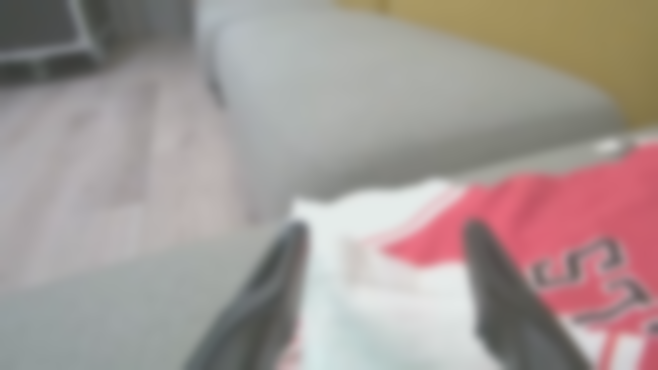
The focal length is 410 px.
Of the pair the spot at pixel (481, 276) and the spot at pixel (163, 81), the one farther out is the spot at pixel (163, 81).
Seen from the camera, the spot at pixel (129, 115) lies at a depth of 166.1 cm.
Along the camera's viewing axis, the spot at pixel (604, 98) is 59.8 cm out.
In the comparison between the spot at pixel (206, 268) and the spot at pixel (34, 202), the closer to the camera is the spot at pixel (206, 268).
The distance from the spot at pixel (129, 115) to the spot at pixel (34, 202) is 61.6 cm.
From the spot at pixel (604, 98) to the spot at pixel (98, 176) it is 125.3 cm.
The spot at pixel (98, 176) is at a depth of 122.7 cm.
